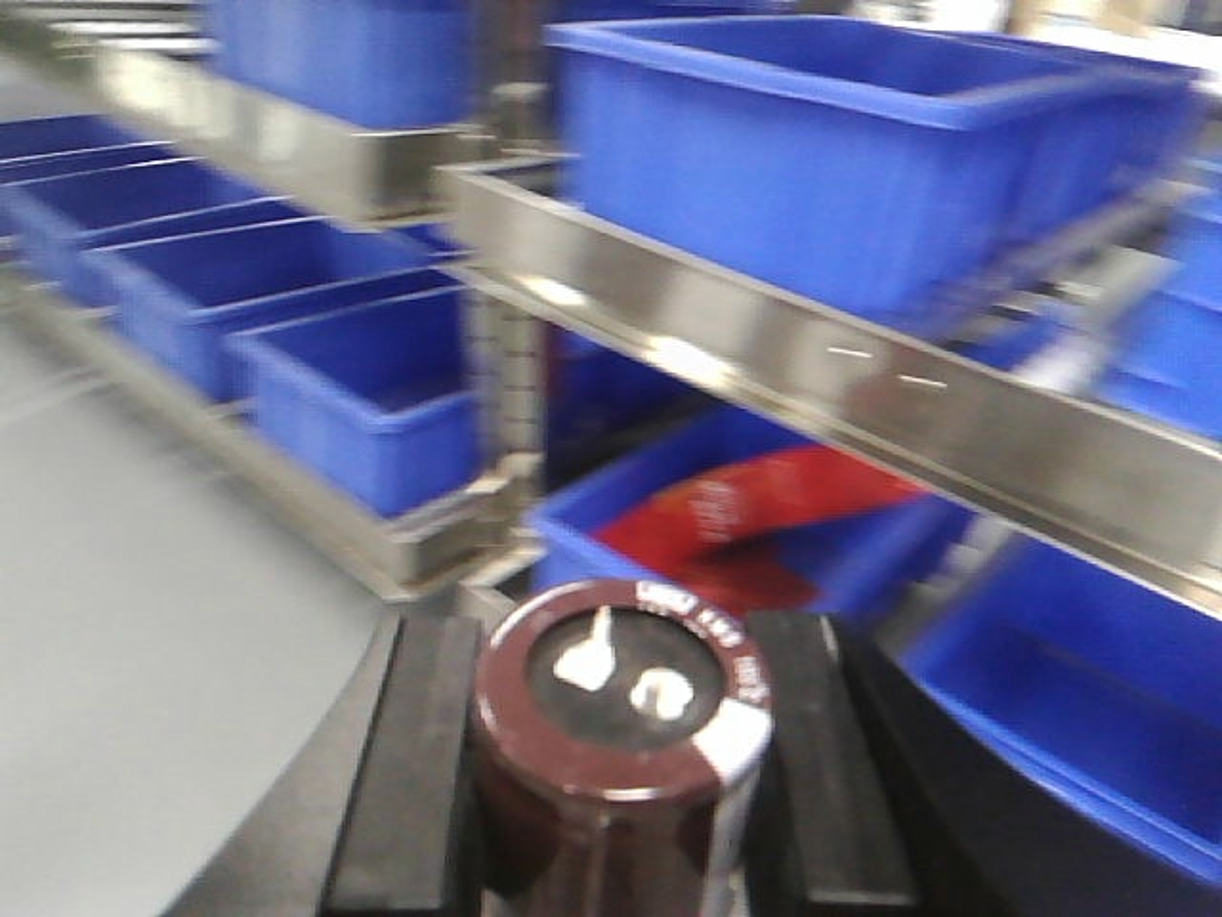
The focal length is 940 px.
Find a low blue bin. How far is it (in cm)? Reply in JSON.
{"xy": [302, 258], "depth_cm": 176.8}
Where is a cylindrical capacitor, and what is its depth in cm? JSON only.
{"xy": [625, 721], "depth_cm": 9.4}
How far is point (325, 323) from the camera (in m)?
1.40
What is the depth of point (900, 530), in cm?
112.8
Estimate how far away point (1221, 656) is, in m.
1.05
